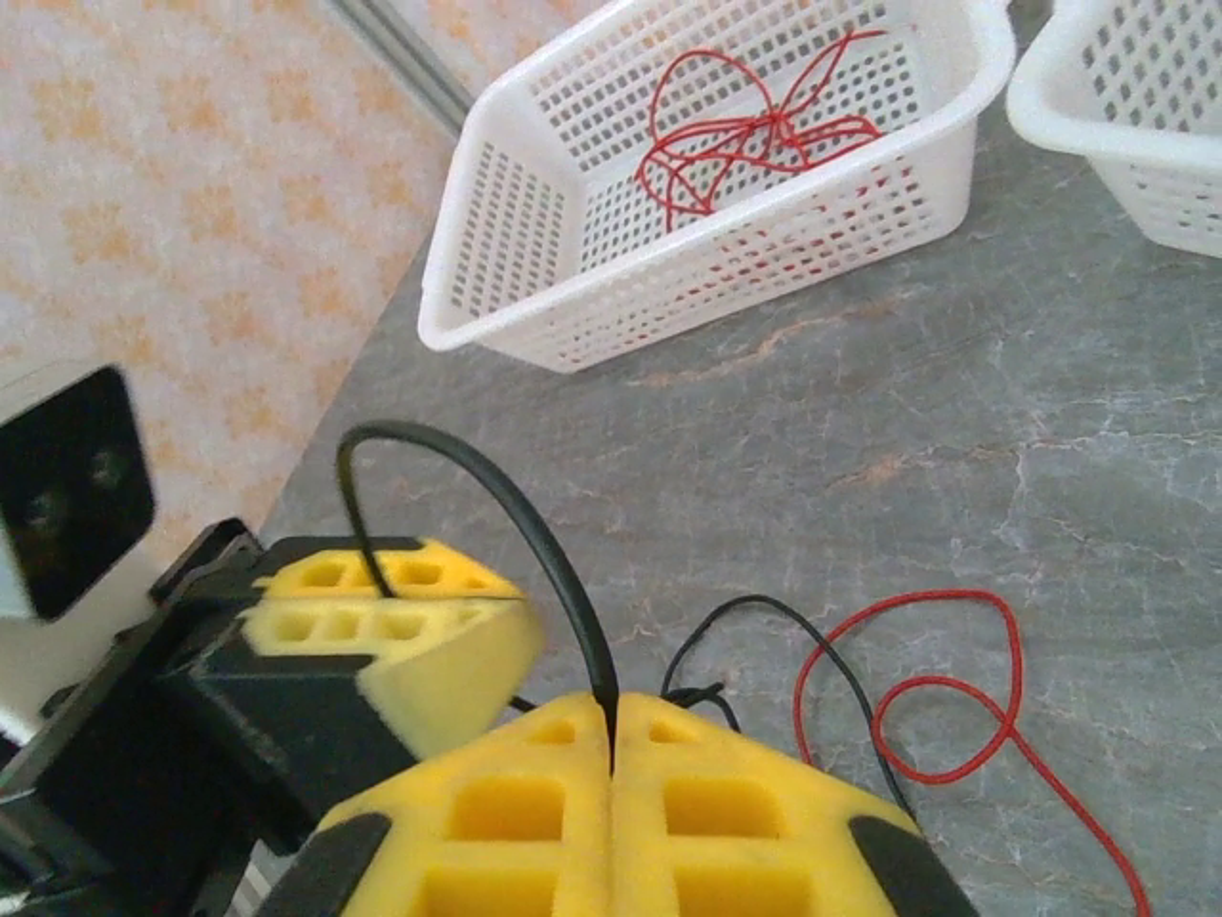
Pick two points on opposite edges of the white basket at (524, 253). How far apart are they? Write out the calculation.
Physical size ≈ 35.0 cm
Edge pixels: (433, 246), (1010, 34)
Size in the image = √((1010 - 433)² + (246 - 34)²) = 615 px
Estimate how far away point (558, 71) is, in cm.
55.4
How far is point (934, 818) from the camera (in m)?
0.287
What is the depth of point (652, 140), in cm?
58.0
